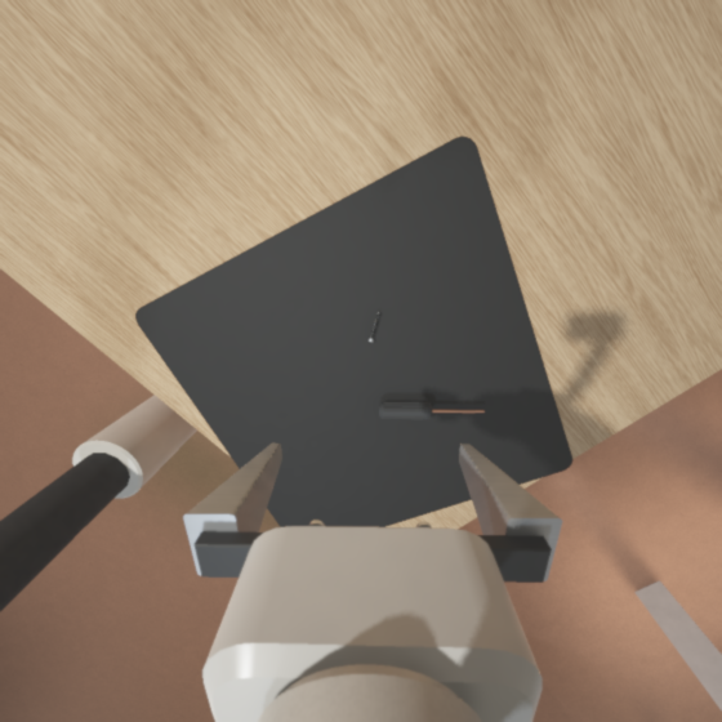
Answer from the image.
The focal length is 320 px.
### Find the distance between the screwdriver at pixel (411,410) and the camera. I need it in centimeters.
It's 36.1 cm away.

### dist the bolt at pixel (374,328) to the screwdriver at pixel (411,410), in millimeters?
I'd say 101 mm.

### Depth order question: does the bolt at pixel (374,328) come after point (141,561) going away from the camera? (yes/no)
no

